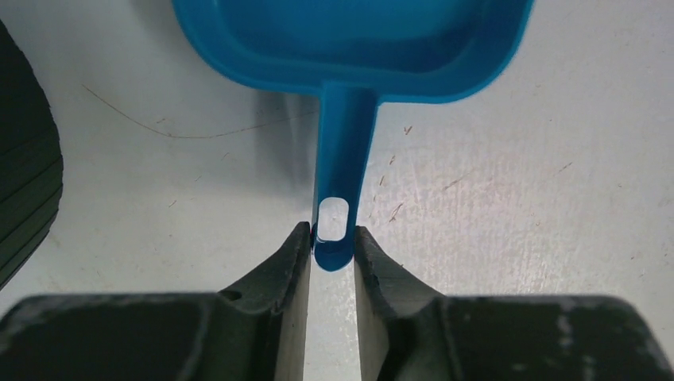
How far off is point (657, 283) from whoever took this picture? I'd say 22.2 cm.
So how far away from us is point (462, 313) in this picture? Approximately 3.3 cm.
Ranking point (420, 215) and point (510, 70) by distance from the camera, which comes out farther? Point (420, 215), it's more distant.
